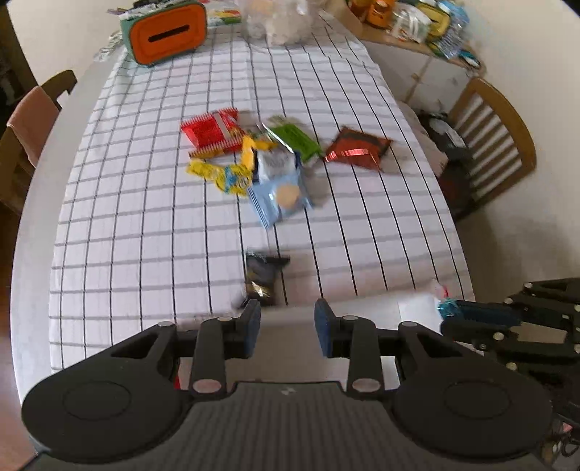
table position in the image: (120, 225)
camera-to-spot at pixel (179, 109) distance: 43.9 cm
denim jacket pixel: no denim jacket visible
